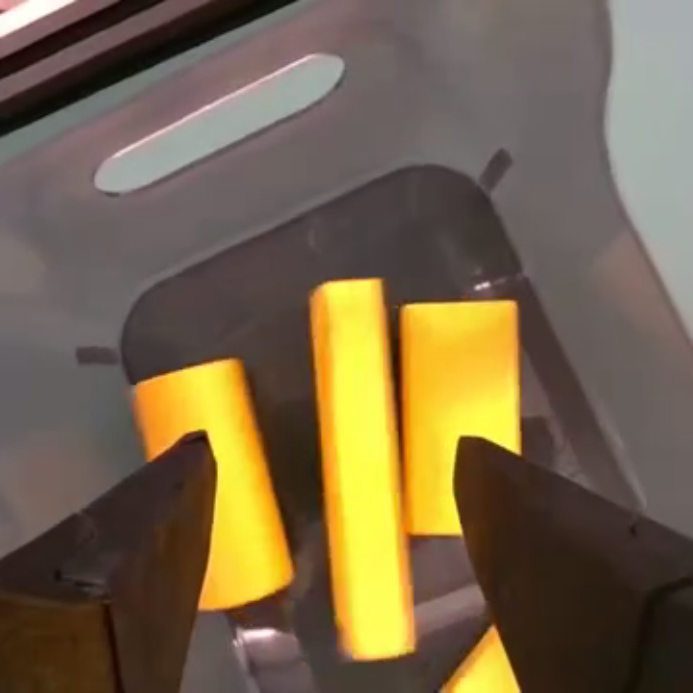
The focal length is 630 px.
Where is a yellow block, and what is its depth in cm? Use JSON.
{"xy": [372, 588], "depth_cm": 14.0}
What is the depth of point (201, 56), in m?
0.20
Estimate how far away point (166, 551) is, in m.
0.07
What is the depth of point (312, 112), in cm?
19.2
